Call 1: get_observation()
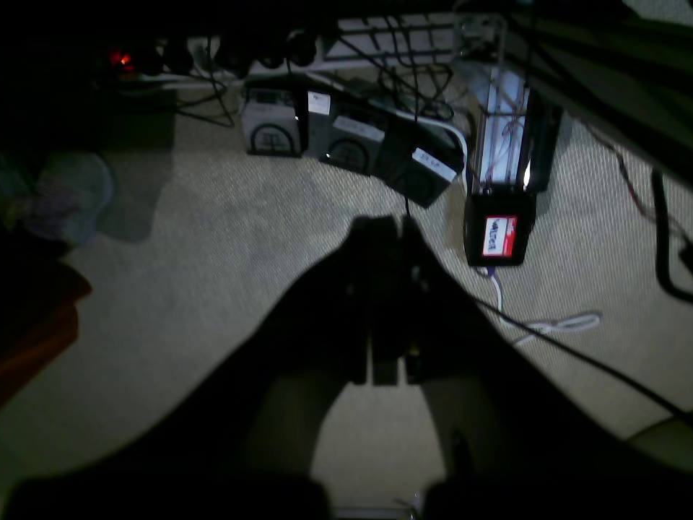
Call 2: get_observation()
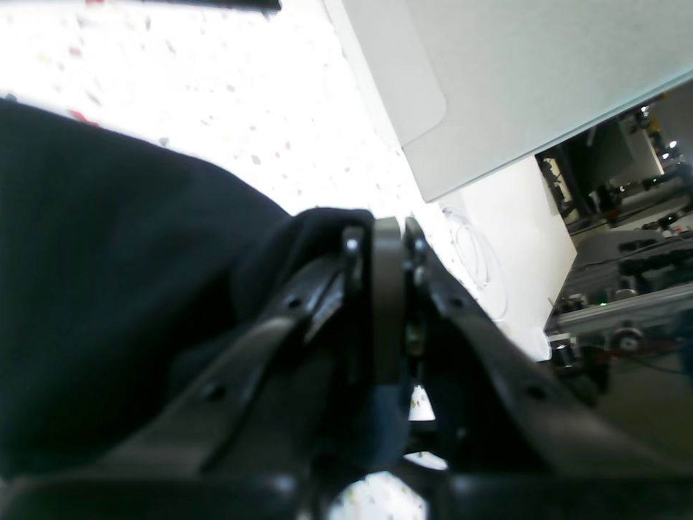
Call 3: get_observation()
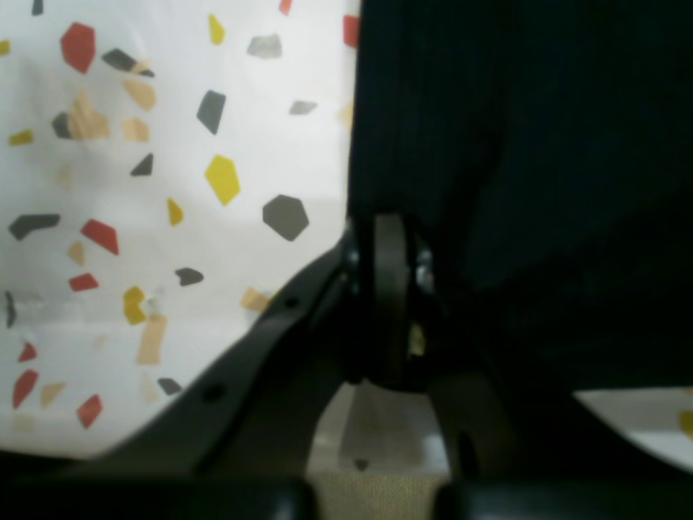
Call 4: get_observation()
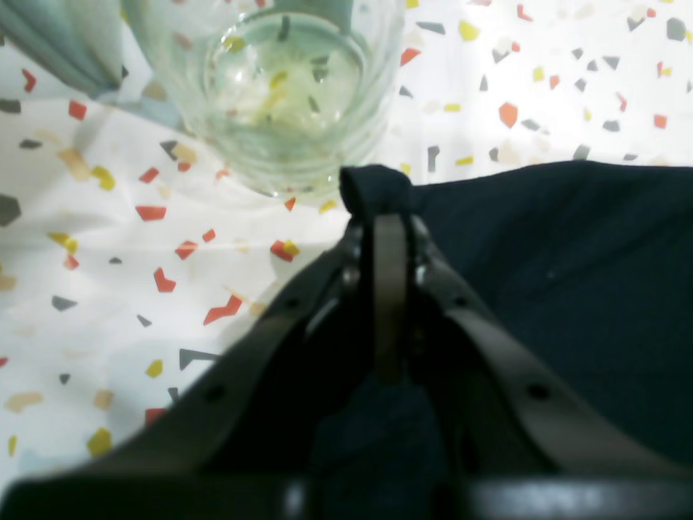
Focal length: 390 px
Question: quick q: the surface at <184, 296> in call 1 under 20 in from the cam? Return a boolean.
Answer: false

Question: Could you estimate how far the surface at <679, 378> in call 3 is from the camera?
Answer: Around 3.8 in.

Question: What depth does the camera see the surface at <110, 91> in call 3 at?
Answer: The camera is 5.2 in from the surface at <110, 91> in call 3.

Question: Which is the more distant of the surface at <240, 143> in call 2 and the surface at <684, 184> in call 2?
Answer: I'd go with the surface at <684, 184> in call 2.

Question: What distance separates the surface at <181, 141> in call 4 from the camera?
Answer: Close to 8.5 in.

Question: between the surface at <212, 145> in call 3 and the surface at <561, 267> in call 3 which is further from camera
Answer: The surface at <212, 145> in call 3 is more distant.

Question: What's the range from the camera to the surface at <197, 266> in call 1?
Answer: Looks like 27.3 in.

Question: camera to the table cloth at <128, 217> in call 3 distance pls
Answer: I'd say 5.4 in.

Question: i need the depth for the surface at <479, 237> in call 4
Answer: 7.3 in or so.

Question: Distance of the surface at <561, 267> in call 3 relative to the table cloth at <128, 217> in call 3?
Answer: Around 5.4 in, point to point.

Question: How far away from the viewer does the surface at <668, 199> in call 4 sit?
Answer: About 7.5 in from the camera.

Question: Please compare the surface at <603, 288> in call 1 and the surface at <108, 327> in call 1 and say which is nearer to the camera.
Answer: The surface at <603, 288> in call 1 is in front.

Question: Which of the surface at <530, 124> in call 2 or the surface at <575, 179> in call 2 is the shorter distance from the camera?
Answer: The nearer one is the surface at <530, 124> in call 2.

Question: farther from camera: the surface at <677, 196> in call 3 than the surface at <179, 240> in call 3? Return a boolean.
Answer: false

